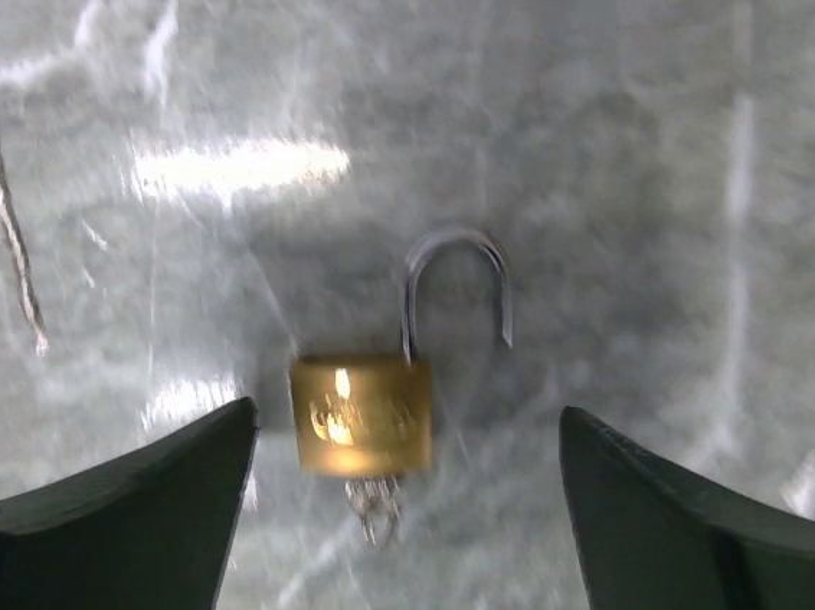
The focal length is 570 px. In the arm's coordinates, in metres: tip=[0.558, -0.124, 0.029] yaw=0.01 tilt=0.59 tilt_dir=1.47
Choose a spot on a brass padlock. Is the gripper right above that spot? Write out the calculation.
Brass padlock: pixel (363, 406)
Where the gripper would land: (407, 415)
Gap right in the picture ≈ -0.011 m
Gap up in the picture ≈ 0.003 m
Picture right, in the arm's axes = (cos(yaw), sin(yaw)) = (cos(0.01), sin(0.01)) = (1.000, 0.010)
Picture up, in the arm's axes = (-sin(yaw), cos(yaw)) = (-0.010, 1.000)
Move = gap right × picture right + gap up × picture up = -0.011 × (1.000, 0.010) + 0.003 × (-0.010, 1.000) = (-0.011, 0.003) m
Goal = tip + move = (0.558, -0.124) + (-0.011, 0.003) = (0.547, -0.121) m
Distance to move = √((-0.011)² + 0.003²) = 0.011 m
Lined up (within 0.02 m)? 0.011 < 0.02, so yes
